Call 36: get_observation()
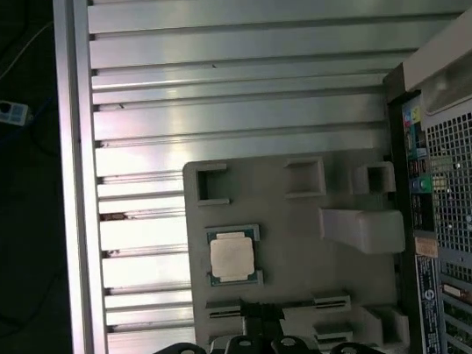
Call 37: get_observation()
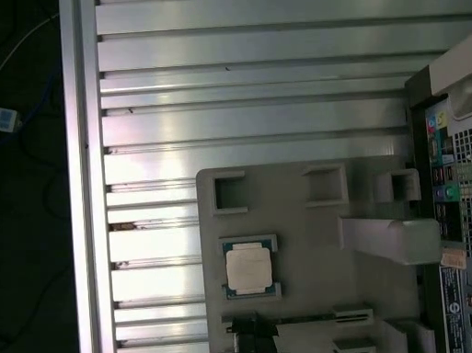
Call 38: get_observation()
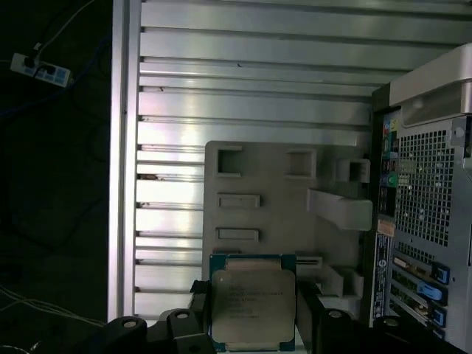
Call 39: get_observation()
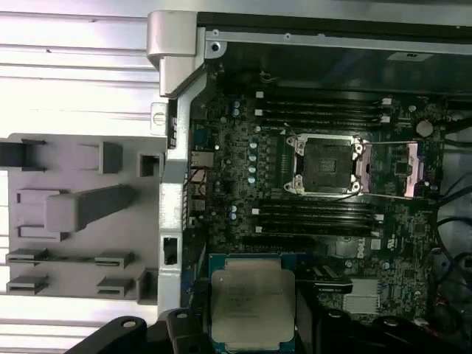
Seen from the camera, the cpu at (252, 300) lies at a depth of 0.144 meters.
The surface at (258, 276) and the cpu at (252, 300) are 0.012 meters apart.
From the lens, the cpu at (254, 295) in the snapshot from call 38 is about 0.142 meters away.
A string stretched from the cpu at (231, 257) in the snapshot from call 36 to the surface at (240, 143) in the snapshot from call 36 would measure 0.120 meters.
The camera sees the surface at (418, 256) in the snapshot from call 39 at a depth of 0.365 meters.
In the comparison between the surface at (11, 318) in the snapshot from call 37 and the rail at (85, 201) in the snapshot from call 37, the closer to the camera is the rail at (85, 201) in the snapshot from call 37.
